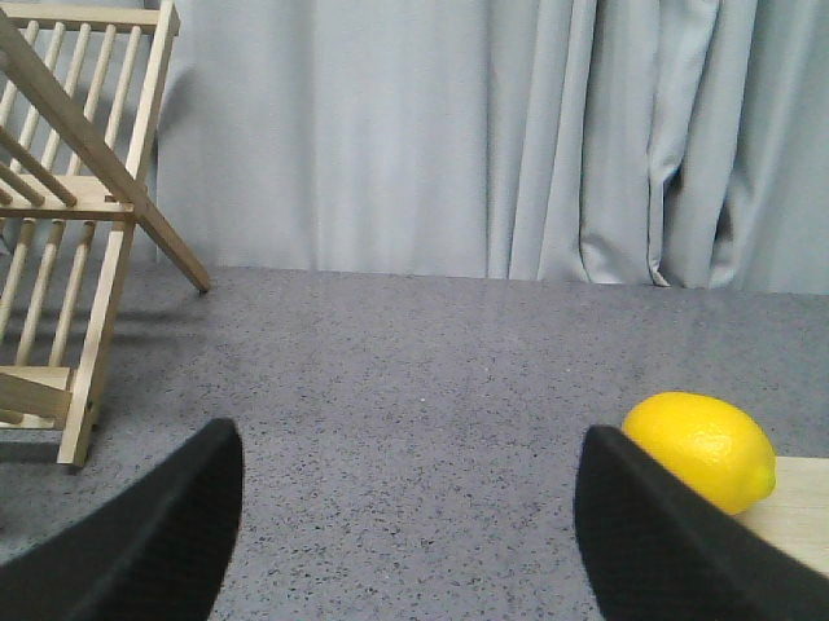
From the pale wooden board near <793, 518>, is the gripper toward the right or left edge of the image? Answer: left
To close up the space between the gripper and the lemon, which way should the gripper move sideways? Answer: right
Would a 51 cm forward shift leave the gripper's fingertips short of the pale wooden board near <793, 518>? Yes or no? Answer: no
